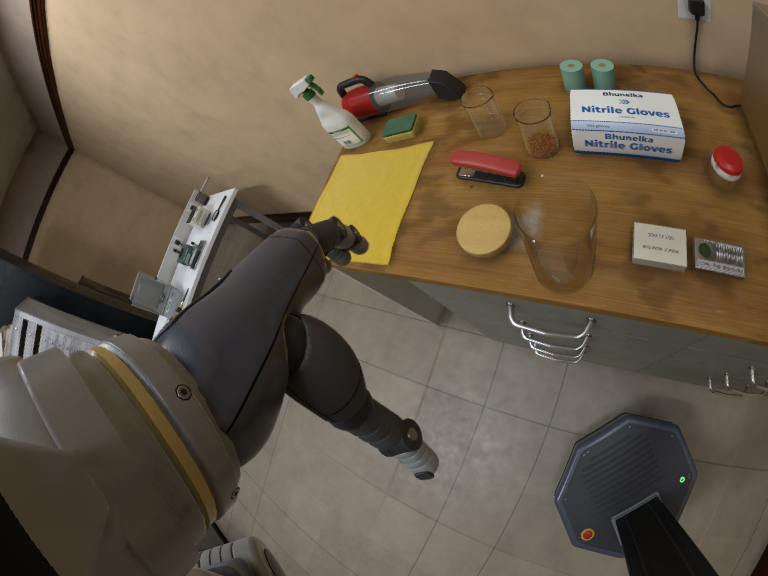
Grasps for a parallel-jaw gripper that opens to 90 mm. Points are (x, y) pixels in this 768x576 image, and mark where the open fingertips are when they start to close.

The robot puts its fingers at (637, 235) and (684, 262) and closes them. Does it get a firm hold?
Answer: No

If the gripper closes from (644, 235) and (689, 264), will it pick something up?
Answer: No

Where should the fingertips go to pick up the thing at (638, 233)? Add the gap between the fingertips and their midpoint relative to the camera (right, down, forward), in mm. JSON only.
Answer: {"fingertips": [[657, 223], [664, 276]], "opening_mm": 89, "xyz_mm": [416, -59, 330]}

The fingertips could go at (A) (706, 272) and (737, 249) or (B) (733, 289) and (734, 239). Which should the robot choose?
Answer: B

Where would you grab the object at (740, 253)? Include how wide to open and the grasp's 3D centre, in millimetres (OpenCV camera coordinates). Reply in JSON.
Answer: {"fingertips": [[716, 238], [719, 282]], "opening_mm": 74, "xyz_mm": [499, -42, 265]}

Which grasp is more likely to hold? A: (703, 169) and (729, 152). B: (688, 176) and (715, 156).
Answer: A

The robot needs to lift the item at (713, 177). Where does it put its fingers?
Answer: [[706, 156], [743, 183]]

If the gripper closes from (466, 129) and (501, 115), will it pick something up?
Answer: No

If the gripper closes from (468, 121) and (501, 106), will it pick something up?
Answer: Yes

